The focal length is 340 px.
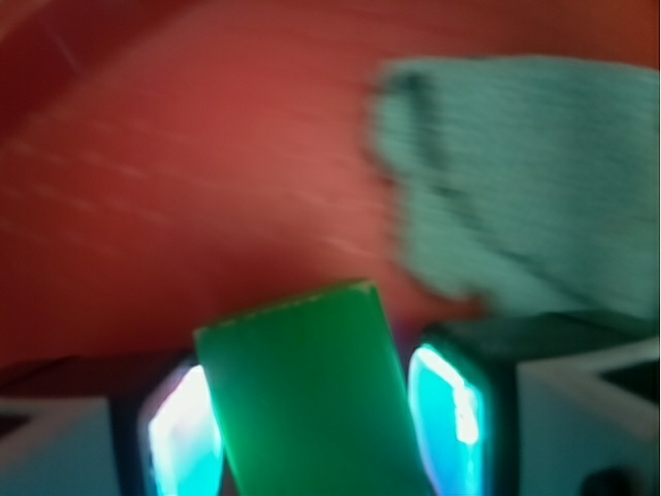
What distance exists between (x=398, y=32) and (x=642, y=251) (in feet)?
0.207

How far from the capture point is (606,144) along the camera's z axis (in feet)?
0.186

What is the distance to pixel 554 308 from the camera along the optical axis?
62 millimetres

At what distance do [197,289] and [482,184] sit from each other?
0.175 ft

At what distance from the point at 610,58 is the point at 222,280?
0.093 m

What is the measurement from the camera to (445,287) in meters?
0.062

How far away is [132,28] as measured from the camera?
5.7 centimetres

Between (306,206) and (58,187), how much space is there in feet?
0.146

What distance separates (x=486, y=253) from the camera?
0.200 ft

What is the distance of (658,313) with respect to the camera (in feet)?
0.203

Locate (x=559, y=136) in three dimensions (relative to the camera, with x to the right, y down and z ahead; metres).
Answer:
(0.043, -0.020, 0.057)

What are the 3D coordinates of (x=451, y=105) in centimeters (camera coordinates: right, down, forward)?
(2.3, -2.5, 5.7)

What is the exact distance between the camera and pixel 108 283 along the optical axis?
0.059m

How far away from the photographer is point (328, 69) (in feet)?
0.198

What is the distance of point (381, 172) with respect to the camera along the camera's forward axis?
2.43 inches

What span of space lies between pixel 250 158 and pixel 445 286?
4.2cm

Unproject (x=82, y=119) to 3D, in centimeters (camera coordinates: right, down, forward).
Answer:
(-4.1, -2.4, 5.8)

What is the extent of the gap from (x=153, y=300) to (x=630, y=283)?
90 millimetres
